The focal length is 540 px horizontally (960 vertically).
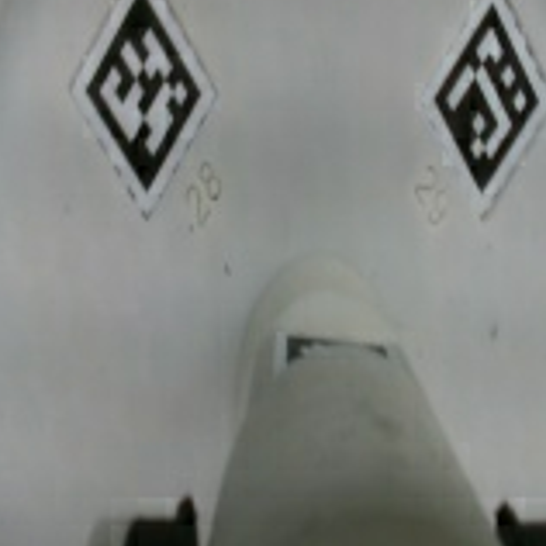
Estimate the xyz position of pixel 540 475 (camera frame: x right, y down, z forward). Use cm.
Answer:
(7.8, 3.3, 15.5)

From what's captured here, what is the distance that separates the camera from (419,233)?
146 millimetres

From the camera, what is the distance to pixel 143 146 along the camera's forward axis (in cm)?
14.1

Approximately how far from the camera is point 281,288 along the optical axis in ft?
0.48

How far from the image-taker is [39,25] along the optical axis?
137 mm

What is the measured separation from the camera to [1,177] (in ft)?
0.46

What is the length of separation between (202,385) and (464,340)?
7.3cm

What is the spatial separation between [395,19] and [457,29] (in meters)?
0.02

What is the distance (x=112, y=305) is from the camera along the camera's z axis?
146 millimetres

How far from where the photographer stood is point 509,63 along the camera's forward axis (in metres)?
0.14

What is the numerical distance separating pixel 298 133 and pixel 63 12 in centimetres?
5.9

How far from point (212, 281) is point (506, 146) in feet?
0.27

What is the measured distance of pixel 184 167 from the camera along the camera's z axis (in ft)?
0.47

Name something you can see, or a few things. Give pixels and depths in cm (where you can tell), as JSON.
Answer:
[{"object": "leg", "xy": [340, 444]}, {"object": "disc", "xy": [298, 98], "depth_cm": 14.1}]

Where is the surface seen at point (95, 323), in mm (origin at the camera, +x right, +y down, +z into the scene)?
(-46, 7, 147)
